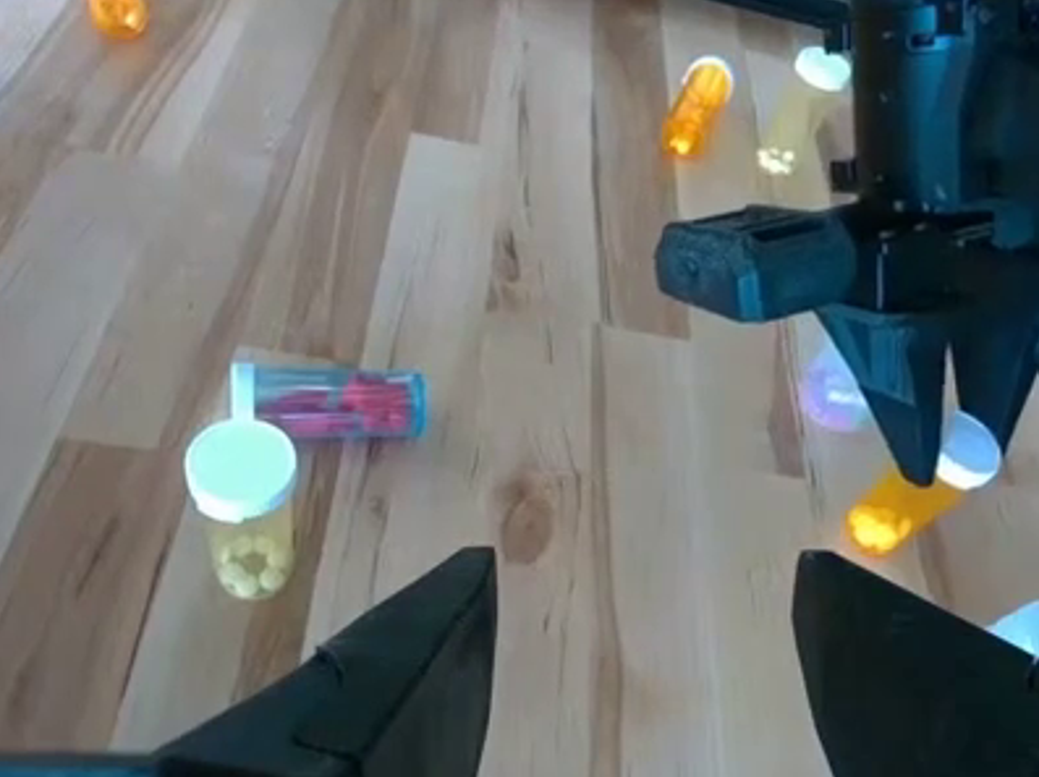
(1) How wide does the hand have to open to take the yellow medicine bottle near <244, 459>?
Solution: I'd estimate 0.023 metres.
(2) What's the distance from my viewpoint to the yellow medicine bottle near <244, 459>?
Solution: I'd estimate 0.216 metres.
